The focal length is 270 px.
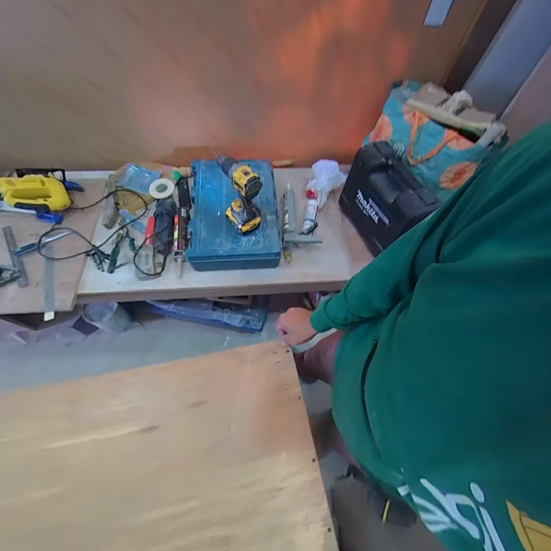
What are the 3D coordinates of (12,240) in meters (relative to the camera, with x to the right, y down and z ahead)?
(-0.995, -0.133, 1.024)

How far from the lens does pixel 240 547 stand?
526 millimetres

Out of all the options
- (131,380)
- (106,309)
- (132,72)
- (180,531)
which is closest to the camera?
(180,531)

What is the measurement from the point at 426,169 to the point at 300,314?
0.728 m

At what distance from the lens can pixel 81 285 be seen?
0.964 metres

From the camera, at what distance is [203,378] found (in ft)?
2.131

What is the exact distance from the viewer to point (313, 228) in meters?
1.046

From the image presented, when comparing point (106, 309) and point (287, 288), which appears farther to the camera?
point (106, 309)

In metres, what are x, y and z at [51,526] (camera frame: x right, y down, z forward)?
(-0.437, 0.490, 0.527)

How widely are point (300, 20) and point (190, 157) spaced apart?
2.230 feet

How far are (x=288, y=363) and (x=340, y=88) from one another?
1225mm

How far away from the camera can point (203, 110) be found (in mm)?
1146

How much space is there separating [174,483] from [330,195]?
3.620 ft

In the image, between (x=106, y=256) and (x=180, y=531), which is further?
(x=106, y=256)

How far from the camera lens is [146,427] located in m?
0.614

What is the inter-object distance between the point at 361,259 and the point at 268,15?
864 millimetres

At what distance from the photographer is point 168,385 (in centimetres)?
64.8

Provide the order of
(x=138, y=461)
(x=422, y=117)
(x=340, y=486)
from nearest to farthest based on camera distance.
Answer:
1. (x=138, y=461)
2. (x=422, y=117)
3. (x=340, y=486)

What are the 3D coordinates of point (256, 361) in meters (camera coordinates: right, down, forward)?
(-0.048, 0.216, 0.680)

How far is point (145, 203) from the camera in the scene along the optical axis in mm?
1126

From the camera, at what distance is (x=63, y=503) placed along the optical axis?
0.545 meters

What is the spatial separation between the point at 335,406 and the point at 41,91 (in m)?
1.433

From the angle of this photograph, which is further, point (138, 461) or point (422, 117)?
point (422, 117)
